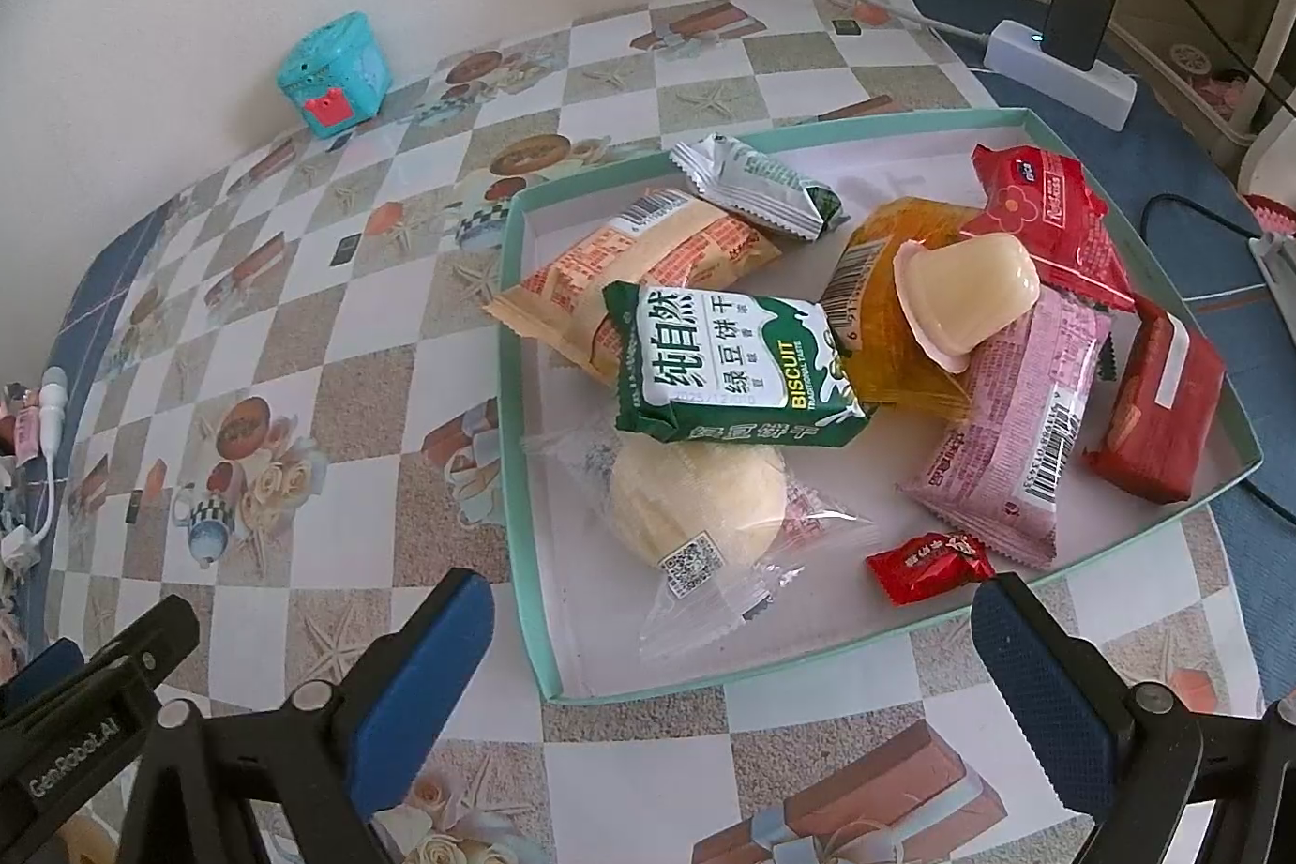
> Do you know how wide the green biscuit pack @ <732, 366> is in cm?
4 cm
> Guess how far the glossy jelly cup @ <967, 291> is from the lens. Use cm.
17 cm
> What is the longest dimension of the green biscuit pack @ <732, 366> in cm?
6 cm
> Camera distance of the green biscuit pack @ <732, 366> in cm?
16 cm
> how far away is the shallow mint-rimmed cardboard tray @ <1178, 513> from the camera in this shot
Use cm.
16 cm
